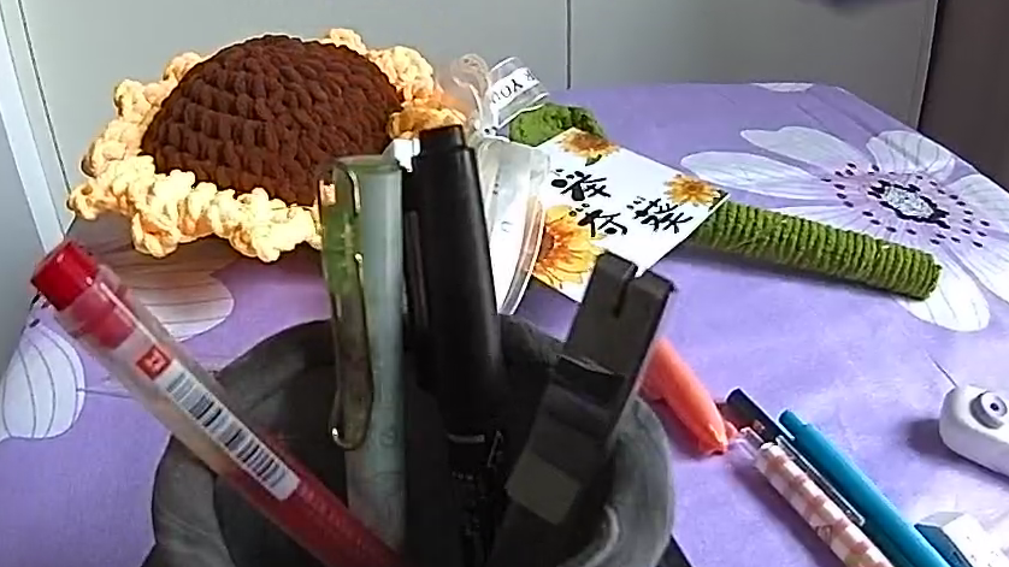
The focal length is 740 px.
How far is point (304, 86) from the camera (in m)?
0.32
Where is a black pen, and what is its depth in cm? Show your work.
Position in the image: (458, 322)
Opposite edges: (421, 356), (500, 345)
Apparent size = √((500 − 421)² + (356 − 345)²) = 80 px
True size ≈ 1.2 cm
Distance from the camera = focal length × true size / apparent size = 740 × 1.2 / 80 = 11.1 cm
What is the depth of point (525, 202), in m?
0.27
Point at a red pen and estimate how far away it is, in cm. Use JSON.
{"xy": [90, 300], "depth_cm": 8.3}
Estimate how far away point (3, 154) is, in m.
0.57
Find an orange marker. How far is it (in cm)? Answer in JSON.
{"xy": [672, 382], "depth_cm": 24.2}
